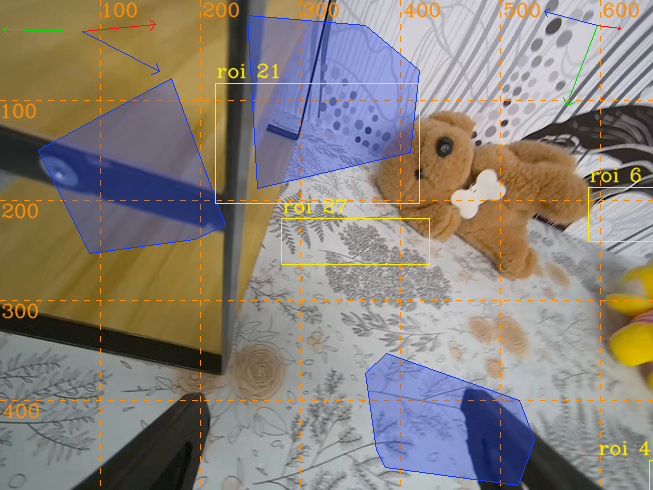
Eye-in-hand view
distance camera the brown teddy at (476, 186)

320 millimeters.

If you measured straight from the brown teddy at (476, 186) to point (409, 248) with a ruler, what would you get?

101 millimeters.

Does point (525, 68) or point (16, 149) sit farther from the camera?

Point (525, 68).

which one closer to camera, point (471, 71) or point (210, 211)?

Point (210, 211).

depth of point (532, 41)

342 millimeters.

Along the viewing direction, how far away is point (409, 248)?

339 millimeters.

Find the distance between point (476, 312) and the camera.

314 millimeters.

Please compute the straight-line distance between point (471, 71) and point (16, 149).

456 millimeters.

